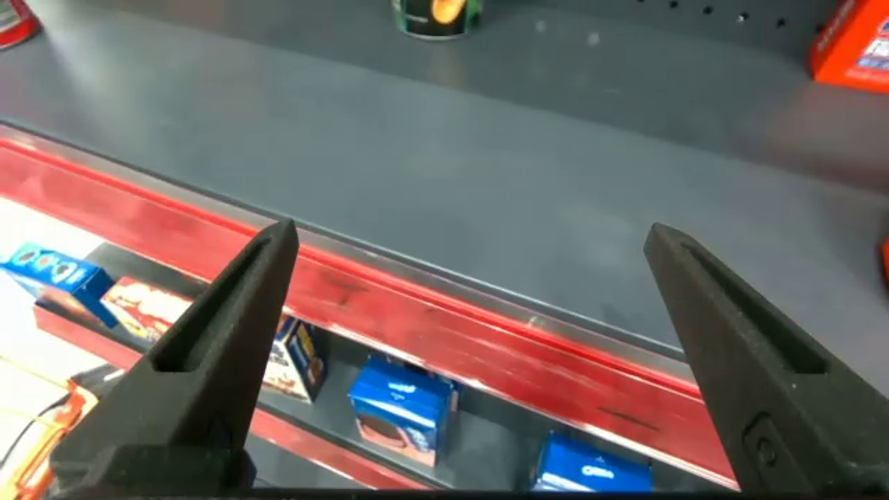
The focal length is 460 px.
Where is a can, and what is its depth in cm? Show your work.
Pixel: (446, 25)
Edges: (396, 20), (479, 20)
Size in pixels = 479 - 396 = 83 px
Real size ~ 5.8 cm
Depth = focal length * real size / size in pixels = 460 * 5.8 / 83 = 32.1 cm
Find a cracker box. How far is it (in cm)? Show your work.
Pixel: (65, 282)
Edges: (55, 303), (71, 257)
Size in pixels = sqrt((71 - 55)**2 + (303 - 257)**2) = 49 px
Real size ~ 6.0 cm
Depth = focal length * real size / size in pixels = 460 * 6.0 / 49 = 56.3 cm
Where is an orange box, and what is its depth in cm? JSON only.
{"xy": [850, 50], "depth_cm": 27.7}
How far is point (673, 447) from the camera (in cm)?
17.8
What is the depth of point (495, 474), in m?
0.497
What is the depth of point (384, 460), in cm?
50.8
